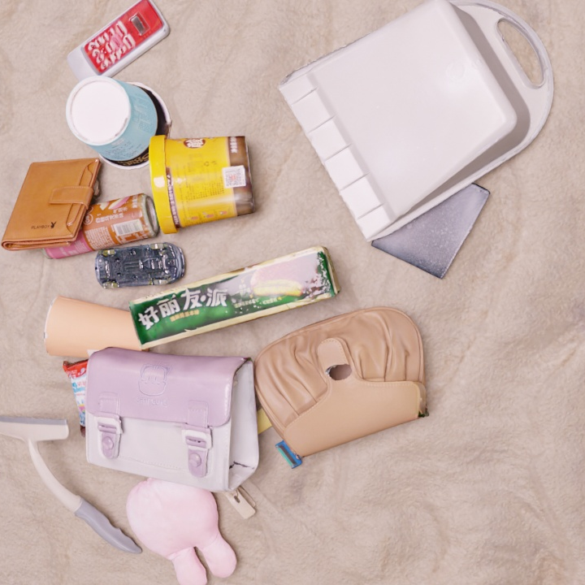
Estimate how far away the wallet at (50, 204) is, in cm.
93.1
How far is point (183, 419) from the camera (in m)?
0.819
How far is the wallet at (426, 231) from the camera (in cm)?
88.9
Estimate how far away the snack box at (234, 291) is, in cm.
89.7
